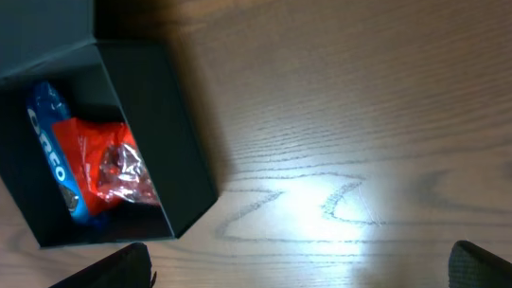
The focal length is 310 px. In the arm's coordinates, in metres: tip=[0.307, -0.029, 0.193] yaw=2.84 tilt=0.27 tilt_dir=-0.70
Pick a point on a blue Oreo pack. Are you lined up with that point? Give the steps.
Blue Oreo pack: pixel (46, 105)
Going straight down, the gripper lands at: (351, 121)
Gap right in the picture ≈ -0.331 m
Gap up in the picture ≈ 0.006 m
Picture right, in the arm's axes = (cos(yaw), sin(yaw)) = (cos(2.84), sin(2.84)) = (-0.955, 0.297)
Picture up, in the arm's axes = (-sin(yaw), cos(yaw)) = (-0.297, -0.955)
Move = gap right × picture right + gap up × picture up = -0.331 × (-0.955, 0.297) + 0.006 × (-0.297, -0.955) = (0.314, -0.104) m
New position = tip + move = (0.307, -0.029) + (0.314, -0.104) = (0.621, -0.133) m
Length of the move = √(0.314² + (-0.104)²) = 0.331 m
Lined up (within 0.02 m)? 0.331 ≥ 0.02, so no
